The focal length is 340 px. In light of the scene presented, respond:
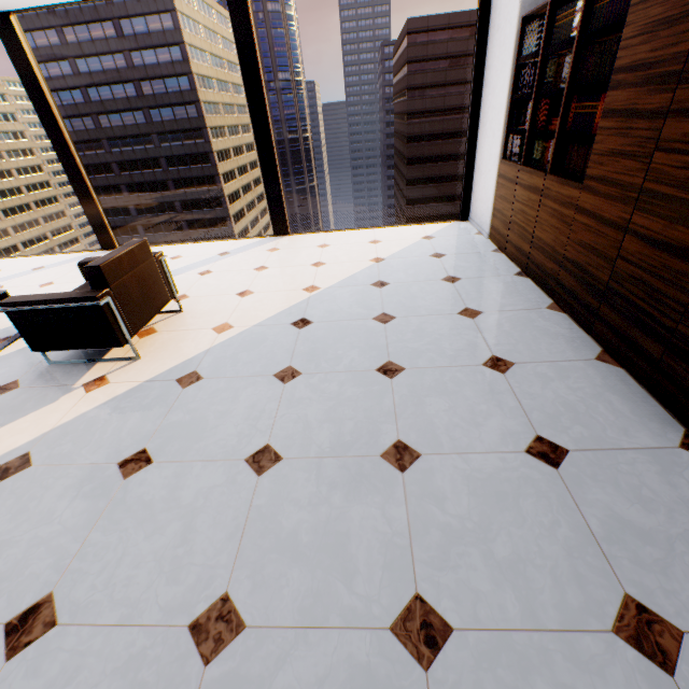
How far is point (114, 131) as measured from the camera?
55781 millimetres

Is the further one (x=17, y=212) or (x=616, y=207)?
(x=17, y=212)

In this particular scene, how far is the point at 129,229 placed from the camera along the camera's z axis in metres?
64.4

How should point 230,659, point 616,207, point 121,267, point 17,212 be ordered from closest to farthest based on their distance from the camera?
point 230,659 → point 616,207 → point 121,267 → point 17,212

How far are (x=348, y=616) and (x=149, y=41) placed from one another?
71230mm

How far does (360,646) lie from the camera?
1.20 meters

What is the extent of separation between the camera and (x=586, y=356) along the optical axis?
2.39 metres

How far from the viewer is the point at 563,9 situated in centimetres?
279

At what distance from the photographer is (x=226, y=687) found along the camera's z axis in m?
1.14

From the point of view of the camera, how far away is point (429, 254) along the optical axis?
4336 millimetres

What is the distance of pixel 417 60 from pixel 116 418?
203ft

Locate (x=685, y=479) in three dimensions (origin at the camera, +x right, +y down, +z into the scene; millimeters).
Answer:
(1573, 624, 1591)

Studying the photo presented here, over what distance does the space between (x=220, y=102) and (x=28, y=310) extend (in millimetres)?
74335

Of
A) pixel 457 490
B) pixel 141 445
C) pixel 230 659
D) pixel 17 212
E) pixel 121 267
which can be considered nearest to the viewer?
pixel 230 659

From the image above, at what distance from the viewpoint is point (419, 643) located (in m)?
1.19

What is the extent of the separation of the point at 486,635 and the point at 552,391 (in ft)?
4.71

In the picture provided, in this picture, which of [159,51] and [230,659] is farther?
[159,51]

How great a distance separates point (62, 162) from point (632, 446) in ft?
24.3

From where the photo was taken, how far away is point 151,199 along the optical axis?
201 feet

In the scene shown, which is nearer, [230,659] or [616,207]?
[230,659]

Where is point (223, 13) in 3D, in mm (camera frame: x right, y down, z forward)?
(-22610, -61800, 64312)

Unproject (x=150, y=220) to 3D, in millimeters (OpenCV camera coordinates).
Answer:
(-35730, -22863, 63344)

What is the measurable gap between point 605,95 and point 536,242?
118 cm
